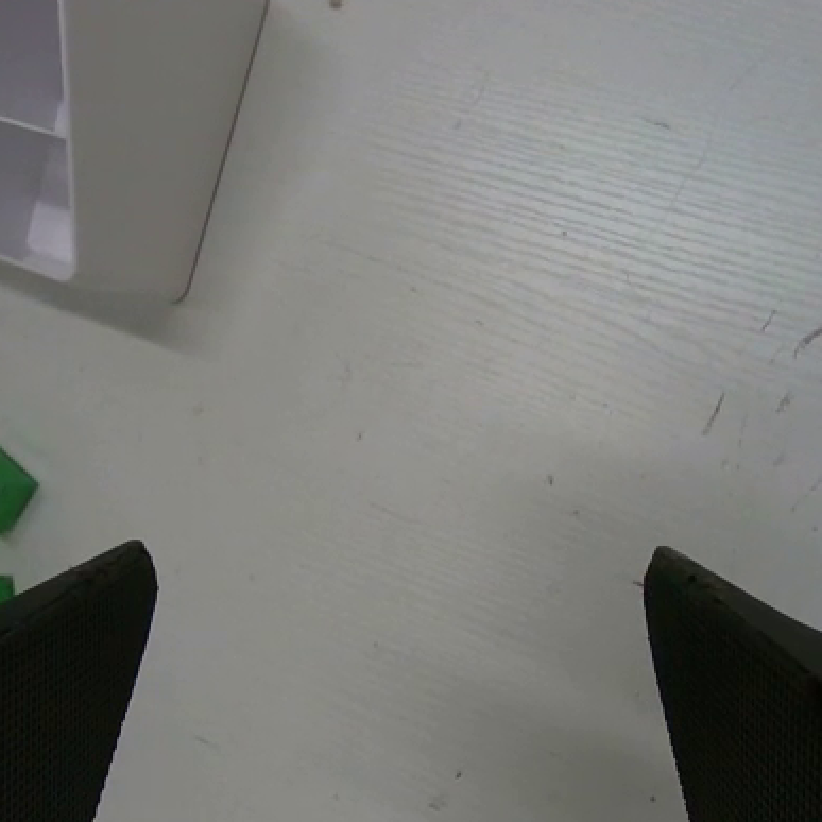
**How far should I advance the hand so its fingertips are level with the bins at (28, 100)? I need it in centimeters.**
27 centimeters.

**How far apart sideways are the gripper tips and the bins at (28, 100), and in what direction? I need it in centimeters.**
17 centimeters left.

